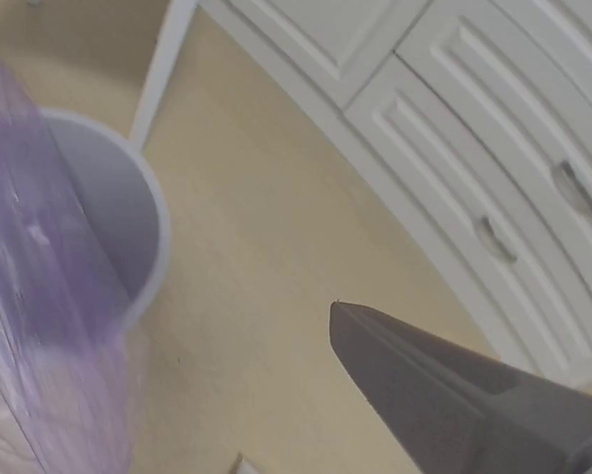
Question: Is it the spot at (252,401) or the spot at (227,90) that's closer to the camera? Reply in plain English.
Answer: The spot at (252,401), by the look of it.

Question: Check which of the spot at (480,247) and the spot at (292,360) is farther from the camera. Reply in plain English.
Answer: It would be the spot at (480,247).

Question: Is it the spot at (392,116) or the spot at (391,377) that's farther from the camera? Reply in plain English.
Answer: The spot at (392,116) lies farther out.

